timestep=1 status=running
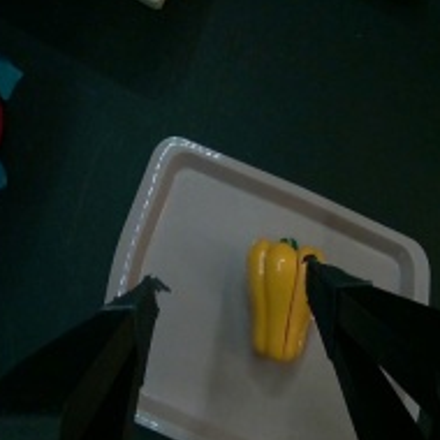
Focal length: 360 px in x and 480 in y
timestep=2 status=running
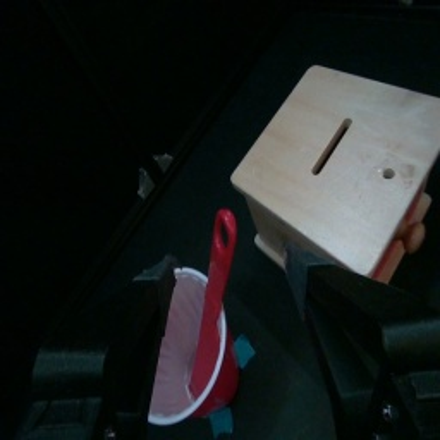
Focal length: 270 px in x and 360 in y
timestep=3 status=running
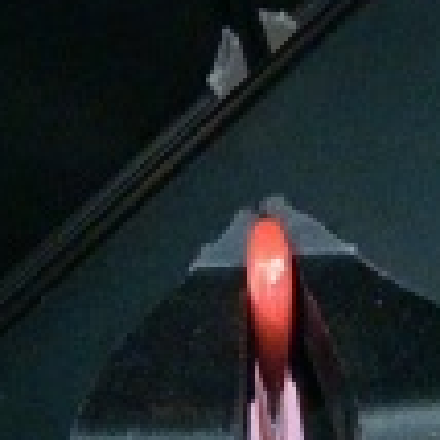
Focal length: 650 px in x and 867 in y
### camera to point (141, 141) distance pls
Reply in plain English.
50 centimetres, roughly.

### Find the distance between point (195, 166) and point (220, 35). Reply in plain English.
Close to 8 centimetres.

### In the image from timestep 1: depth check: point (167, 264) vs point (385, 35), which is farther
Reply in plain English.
I think point (385, 35).

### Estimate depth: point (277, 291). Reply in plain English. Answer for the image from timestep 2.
35 centimetres.

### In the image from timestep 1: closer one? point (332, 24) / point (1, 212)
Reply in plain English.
It's point (1, 212).

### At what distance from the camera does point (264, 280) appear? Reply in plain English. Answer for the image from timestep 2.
36 centimetres from the camera.

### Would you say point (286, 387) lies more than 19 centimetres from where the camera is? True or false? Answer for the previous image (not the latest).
True

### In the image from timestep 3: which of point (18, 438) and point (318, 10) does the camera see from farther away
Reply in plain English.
Point (318, 10) is deeper.

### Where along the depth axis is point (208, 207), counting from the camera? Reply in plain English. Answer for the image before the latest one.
It's roughly 44 centimetres from the lens.

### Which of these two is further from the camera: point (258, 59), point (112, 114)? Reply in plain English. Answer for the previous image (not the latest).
It would be point (258, 59).

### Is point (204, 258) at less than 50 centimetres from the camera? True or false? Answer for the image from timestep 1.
True

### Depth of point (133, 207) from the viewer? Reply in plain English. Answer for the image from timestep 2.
Close to 48 centimetres.

